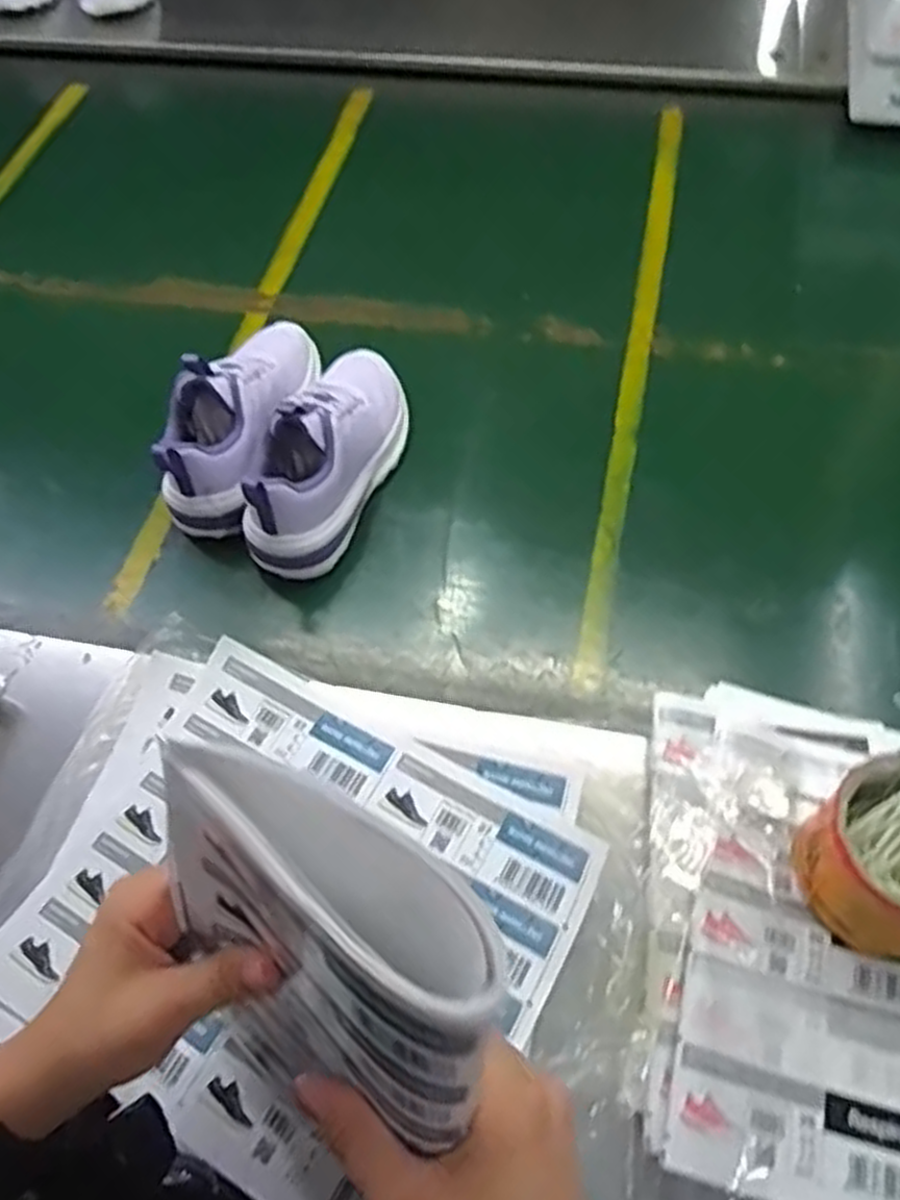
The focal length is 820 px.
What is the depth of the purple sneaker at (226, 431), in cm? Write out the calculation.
Opposite edges: (289, 321), (184, 533)
Real span across the line of sight ~ 18.4 cm
Span in the image = sqrt((289 - 184)**2 + (533 - 321)**2) = 237 px
Depth = focal length * real span / span in the image = 820 * 18.4 / 237 = 63.7 cm
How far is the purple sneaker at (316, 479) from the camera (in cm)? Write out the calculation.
Opposite edges: (384, 358), (259, 566)
Real span across the line of sight ~ 18.3 cm
Span in the image = sqrt((384 - 259)**2 + (566 - 358)**2) = 243 px
Depth = focal length * real span / span in the image = 820 * 18.3 / 243 = 61.8 cm
